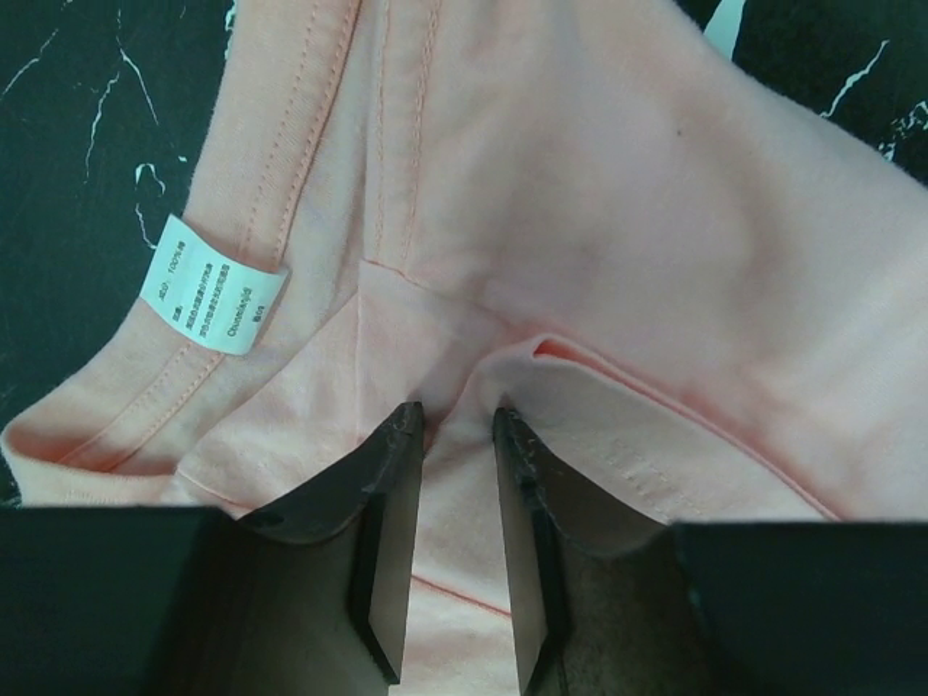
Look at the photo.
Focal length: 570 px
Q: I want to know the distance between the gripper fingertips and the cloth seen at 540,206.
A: Roughly 60 mm
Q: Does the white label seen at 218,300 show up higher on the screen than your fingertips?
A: Yes
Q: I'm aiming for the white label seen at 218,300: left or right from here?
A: Left
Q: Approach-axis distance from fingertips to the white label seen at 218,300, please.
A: Roughly 21 mm
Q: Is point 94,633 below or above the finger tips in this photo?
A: Below
